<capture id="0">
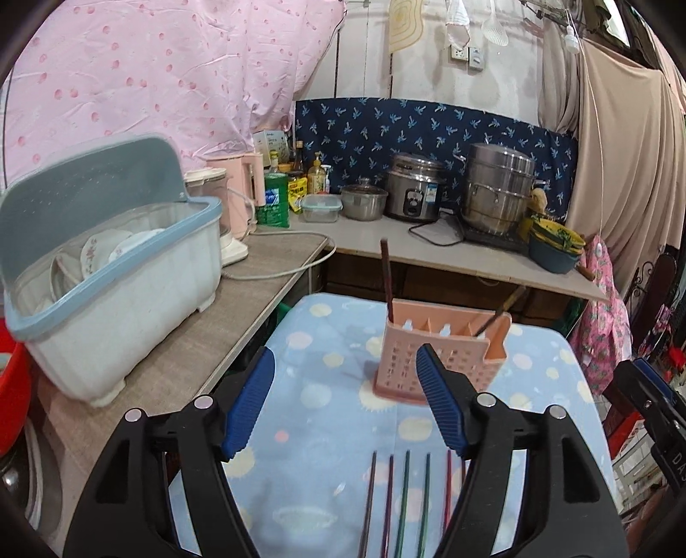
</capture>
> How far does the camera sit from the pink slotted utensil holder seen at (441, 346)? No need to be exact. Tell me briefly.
It's roughly 31 centimetres from the lens.
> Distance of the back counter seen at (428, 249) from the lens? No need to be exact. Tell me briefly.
The depth is 80 centimetres.
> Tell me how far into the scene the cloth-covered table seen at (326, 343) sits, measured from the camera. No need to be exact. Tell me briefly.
48 centimetres, roughly.
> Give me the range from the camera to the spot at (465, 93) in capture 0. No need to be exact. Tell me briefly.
Around 97 centimetres.
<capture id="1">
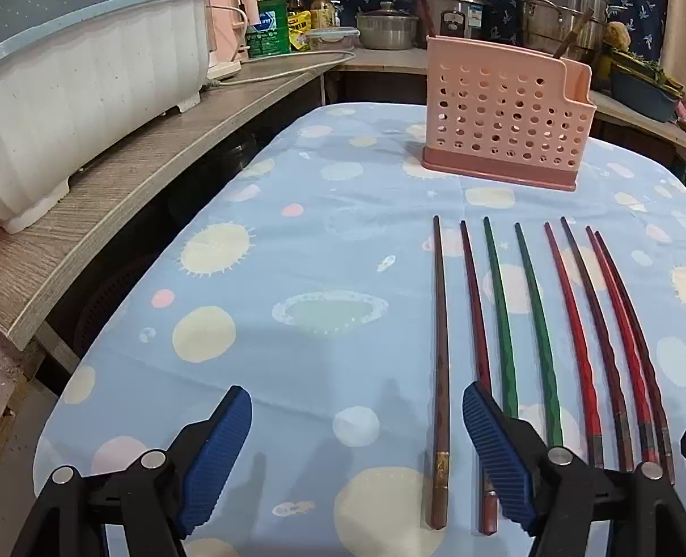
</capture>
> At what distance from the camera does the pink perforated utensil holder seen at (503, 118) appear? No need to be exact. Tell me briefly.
Approximately 30 centimetres.
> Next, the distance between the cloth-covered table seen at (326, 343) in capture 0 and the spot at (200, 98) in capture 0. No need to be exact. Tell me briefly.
Close to 75 centimetres.
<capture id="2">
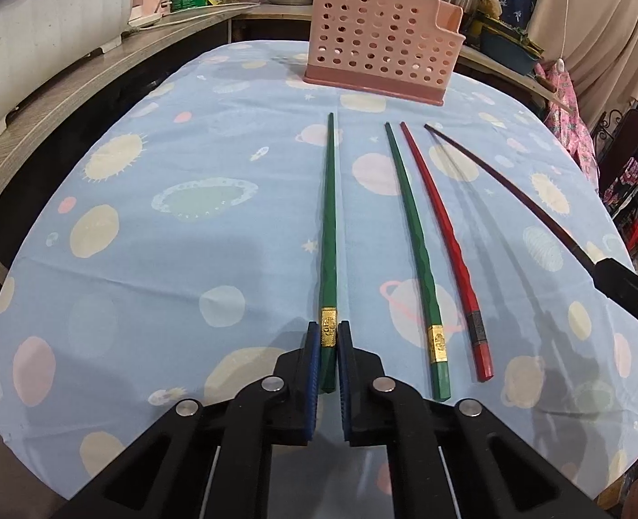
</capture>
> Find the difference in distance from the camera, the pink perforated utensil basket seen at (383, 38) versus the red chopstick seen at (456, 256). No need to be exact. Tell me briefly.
Just about 7 centimetres.
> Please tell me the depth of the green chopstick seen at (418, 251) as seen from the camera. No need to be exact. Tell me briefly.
It's roughly 16 centimetres from the lens.
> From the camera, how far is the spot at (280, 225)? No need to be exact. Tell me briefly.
Maybe 17 centimetres.
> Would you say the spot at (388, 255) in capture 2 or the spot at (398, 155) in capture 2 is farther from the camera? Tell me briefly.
The spot at (398, 155) in capture 2 sits farther back.
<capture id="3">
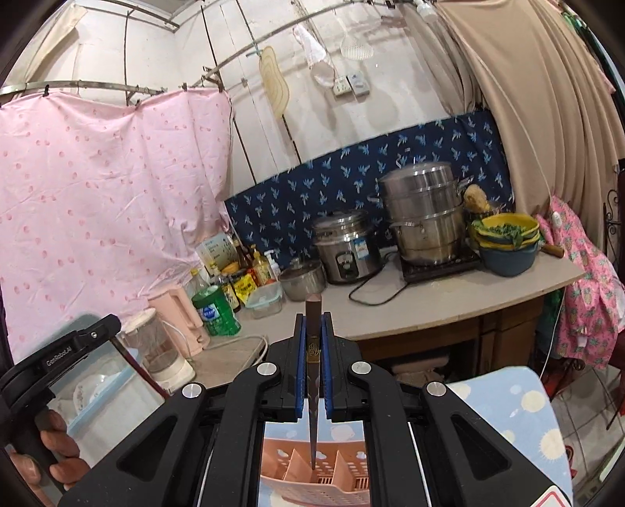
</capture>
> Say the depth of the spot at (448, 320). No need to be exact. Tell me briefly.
It's 54 centimetres away.
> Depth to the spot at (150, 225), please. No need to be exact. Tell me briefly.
About 79 centimetres.
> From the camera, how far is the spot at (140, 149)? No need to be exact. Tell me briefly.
That's 77 centimetres.
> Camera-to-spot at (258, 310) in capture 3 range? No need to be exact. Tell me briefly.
I'd say 90 centimetres.
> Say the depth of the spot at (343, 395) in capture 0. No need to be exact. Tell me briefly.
Its depth is about 38 centimetres.
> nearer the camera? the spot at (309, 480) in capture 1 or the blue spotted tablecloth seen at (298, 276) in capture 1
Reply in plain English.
The spot at (309, 480) in capture 1, by the look of it.
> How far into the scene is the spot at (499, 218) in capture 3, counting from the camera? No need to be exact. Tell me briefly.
Roughly 66 centimetres from the viewpoint.
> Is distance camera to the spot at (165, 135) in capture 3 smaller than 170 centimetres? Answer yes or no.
yes
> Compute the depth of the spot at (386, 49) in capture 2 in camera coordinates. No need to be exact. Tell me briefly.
About 25 centimetres.
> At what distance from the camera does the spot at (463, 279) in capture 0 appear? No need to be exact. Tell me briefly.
Around 81 centimetres.
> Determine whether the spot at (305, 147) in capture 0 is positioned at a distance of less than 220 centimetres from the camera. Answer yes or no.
yes
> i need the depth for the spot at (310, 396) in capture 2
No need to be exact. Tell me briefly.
It's about 8 centimetres away.
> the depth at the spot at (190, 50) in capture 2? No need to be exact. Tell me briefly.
Around 38 centimetres.
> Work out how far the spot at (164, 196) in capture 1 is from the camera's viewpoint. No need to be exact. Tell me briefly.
The depth is 65 centimetres.
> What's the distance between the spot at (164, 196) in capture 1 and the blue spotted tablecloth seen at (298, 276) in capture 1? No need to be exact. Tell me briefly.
approx 55 centimetres
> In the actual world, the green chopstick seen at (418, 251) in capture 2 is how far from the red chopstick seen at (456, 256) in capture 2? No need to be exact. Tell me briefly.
Somewhere around 3 centimetres.
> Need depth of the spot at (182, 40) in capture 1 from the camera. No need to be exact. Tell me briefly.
Somewhere near 33 centimetres.
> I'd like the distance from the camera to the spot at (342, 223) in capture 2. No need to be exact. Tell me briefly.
Maybe 17 centimetres.
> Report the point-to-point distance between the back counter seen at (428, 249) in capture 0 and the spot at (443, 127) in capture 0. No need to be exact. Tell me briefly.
Estimated: 65 centimetres.
